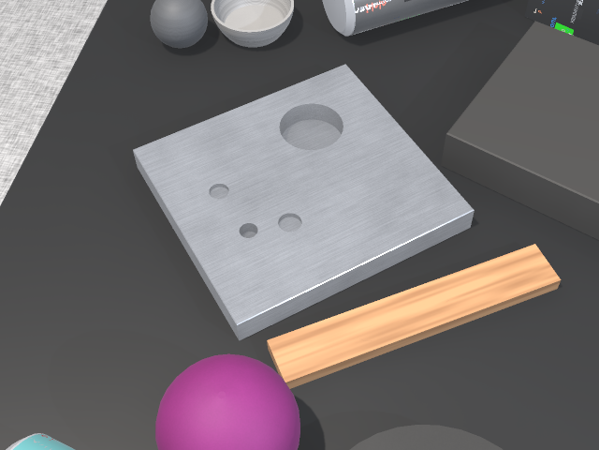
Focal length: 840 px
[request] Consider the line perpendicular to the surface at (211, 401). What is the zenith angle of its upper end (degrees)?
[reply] ~9 degrees
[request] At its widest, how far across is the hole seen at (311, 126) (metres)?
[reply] ~0.040 m
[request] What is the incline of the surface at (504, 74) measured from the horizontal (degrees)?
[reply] ~0 degrees
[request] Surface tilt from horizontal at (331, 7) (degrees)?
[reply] ~90 degrees
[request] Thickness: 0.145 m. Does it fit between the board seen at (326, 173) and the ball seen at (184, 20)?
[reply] no
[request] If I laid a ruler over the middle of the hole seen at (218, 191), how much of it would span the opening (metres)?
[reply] ~0.012 m
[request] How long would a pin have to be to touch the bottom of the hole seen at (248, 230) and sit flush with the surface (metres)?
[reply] ~0.008 m
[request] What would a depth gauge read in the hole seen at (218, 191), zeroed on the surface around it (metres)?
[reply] ~0.003 m
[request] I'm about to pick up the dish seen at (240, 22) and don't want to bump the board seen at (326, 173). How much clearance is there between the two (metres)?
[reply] ~0.052 m
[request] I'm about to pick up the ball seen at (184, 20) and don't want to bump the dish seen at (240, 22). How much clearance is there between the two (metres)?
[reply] ~0.003 m
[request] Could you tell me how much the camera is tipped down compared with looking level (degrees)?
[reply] ~53 degrees
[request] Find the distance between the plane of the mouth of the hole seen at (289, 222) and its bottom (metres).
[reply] ~0.004 m
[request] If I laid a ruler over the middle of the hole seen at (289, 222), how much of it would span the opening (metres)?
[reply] ~0.014 m
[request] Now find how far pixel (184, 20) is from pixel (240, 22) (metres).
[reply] ~0.053 m
